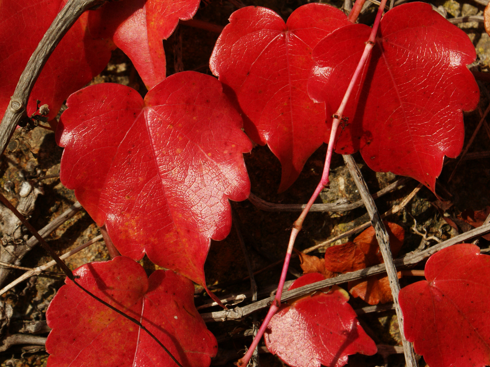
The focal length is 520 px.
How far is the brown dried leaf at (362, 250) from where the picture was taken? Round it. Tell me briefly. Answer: Roughly 9 in from the viewpoint.
